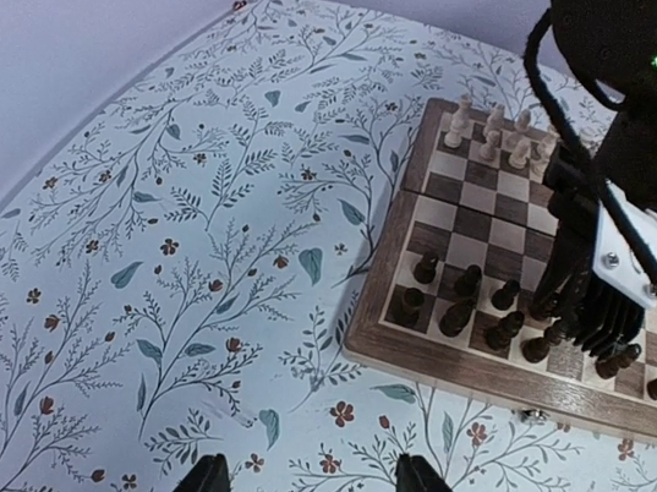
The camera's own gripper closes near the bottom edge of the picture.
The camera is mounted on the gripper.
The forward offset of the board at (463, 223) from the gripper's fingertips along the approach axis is 238 millimeters.
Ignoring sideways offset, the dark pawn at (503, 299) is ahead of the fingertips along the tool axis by 172 millimeters.
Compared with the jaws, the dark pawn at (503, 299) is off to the right.
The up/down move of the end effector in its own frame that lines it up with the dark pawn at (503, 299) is 52 millimeters down.
